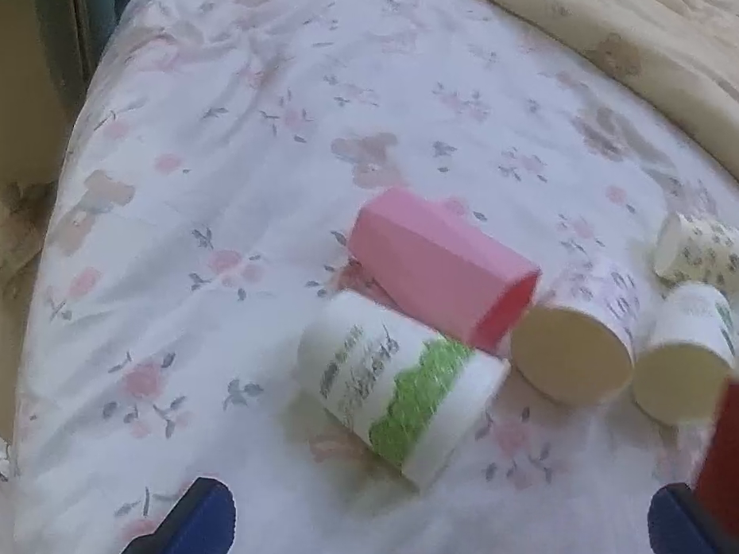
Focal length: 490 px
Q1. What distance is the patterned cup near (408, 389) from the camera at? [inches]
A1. Relative to the camera, the patterned cup near (408, 389) sits at a depth of 7.7 inches.

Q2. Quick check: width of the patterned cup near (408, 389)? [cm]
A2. The patterned cup near (408, 389) is roughly 5.5 centimeters across.

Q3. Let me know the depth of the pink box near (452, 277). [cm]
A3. The camera is separated from the pink box near (452, 277) by 23.7 centimeters.

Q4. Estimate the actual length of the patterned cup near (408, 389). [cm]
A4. Measured along its longest side, the patterned cup near (408, 389) is about 8.1 centimeters.

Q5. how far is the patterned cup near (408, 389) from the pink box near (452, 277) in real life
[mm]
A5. distance from the pink box near (452, 277) to the patterned cup near (408, 389) is roughly 67 millimeters

